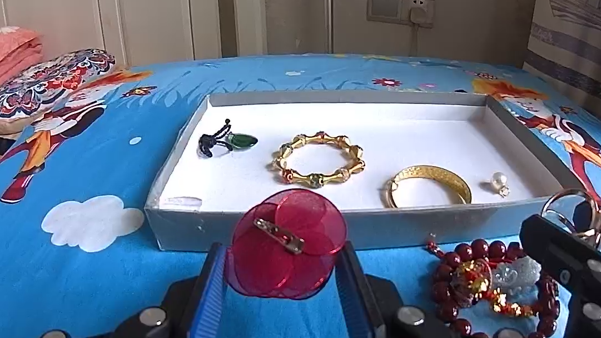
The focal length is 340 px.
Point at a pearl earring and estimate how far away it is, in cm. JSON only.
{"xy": [498, 179], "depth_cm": 22.3}
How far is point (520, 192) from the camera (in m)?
0.225
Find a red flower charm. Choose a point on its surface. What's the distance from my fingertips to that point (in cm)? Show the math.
Where the fingertips would meet: pixel (281, 257), depth ≈ 13.1 cm
Red flower charm: pixel (263, 264), depth ≈ 11.2 cm
Ahead = object depth - fingertip depth = 11.2 - 13.1 = -1.9 cm
Right of the fingertips ≈ -0.6 cm
Down from the fingertips ≈ -0.2 cm
Total distance = √(ahead² + right² + down²) = √((-1.9)² + (-0.6)² + (-0.2)²) = 2.0 cm
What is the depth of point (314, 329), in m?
0.152
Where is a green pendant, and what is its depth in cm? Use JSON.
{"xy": [238, 139], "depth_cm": 29.5}
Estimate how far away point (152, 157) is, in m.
0.291
